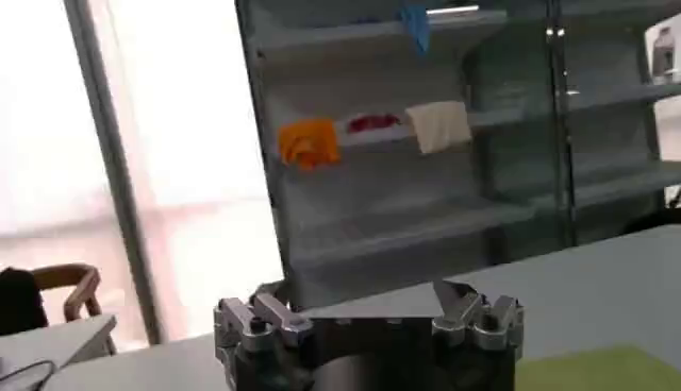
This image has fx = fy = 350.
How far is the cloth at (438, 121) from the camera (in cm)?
117.9
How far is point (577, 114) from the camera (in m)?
1.64
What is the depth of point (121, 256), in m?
1.61
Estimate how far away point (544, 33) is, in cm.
115.0
